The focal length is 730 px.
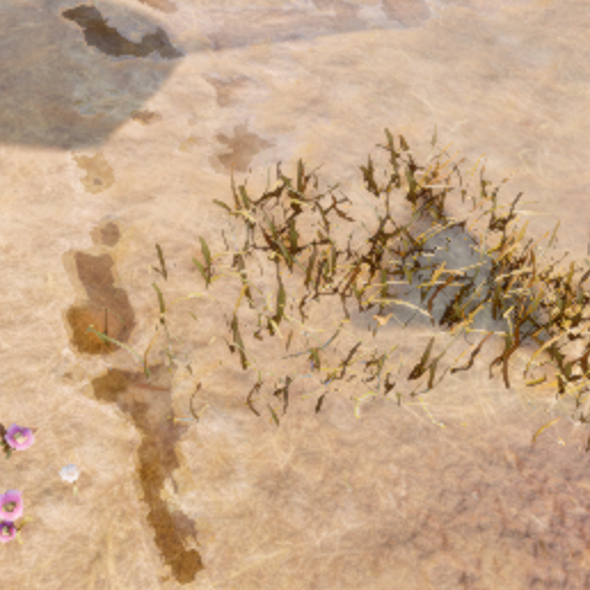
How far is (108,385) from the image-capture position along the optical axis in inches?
157

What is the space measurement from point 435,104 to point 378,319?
109 inches

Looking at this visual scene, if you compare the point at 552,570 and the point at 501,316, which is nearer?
the point at 552,570

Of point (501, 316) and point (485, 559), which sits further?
point (501, 316)

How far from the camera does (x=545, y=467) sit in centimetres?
413

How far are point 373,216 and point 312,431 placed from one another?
1844 mm

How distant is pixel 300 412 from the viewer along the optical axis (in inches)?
161

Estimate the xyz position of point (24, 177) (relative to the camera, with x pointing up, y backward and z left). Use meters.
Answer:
(0.78, -5.07, 1.88)

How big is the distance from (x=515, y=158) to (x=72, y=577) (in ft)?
15.1

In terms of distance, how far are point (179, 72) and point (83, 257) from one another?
2231 millimetres

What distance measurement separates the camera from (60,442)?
3639 millimetres

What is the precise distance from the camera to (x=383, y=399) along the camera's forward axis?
425 cm

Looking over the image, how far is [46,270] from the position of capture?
177 inches

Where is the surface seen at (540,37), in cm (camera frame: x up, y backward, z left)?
(224, -751, -218)

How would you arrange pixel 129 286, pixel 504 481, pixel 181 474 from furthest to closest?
pixel 129 286
pixel 504 481
pixel 181 474

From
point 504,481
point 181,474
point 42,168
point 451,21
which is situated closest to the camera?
point 181,474

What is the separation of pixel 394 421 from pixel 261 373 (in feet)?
2.62

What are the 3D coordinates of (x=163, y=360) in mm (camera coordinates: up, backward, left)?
(-395, -4181, 772)

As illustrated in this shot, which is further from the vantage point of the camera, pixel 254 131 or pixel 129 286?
pixel 254 131

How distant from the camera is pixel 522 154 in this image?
6171 mm

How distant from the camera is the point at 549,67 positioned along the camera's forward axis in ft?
23.5

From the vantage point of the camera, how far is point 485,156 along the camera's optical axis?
6.10 m

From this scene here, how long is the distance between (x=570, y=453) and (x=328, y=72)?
148 inches
